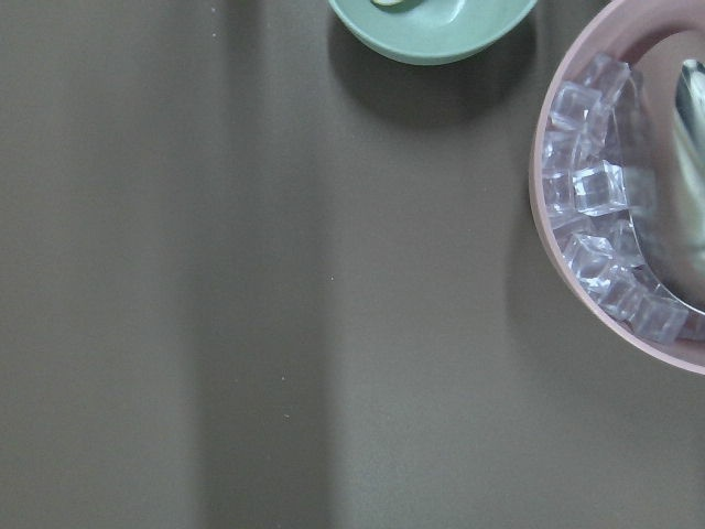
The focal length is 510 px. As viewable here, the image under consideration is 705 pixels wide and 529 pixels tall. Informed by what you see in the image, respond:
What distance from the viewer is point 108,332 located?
34.9 centimetres

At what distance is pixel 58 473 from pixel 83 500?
25 mm

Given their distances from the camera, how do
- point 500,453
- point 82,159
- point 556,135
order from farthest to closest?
point 82,159 > point 500,453 > point 556,135

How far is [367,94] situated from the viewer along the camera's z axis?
337 millimetres

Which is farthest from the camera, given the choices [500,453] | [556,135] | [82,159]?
[82,159]

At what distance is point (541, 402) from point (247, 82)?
28.7 centimetres

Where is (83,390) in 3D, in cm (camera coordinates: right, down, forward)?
(-18.6, 8.8, 35.0)

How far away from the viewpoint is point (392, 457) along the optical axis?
13.15 inches

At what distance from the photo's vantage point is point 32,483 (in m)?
0.352

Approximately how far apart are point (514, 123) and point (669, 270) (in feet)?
0.435

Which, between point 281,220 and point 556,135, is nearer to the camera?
point 556,135

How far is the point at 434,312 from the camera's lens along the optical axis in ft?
1.093

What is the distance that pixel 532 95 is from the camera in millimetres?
329

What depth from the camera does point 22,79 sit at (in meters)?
0.355

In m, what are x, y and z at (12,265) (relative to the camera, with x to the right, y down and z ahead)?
(-0.238, 0.002, 0.355)

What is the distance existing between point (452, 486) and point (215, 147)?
0.274 meters

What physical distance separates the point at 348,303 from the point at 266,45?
7.16 inches

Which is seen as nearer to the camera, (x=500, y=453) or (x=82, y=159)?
(x=500, y=453)

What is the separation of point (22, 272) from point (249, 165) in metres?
0.177

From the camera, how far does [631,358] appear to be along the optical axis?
0.324 meters

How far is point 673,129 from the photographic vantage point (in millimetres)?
255

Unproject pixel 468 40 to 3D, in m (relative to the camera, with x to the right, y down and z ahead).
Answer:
(0.069, -0.134, 0.307)
